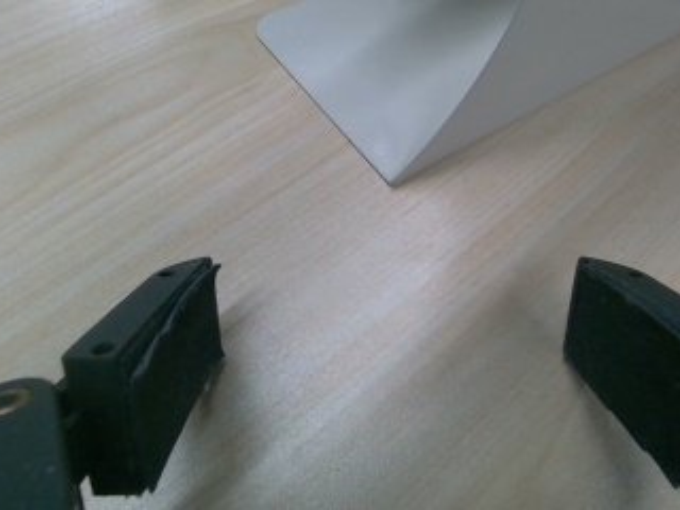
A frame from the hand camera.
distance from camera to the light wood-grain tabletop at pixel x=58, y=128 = 13.8 cm
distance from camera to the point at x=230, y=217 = 12.3 cm
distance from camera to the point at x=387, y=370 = 10.3 cm
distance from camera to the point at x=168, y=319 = 7.1 cm
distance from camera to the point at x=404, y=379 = 10.2 cm
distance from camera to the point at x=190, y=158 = 13.2 cm
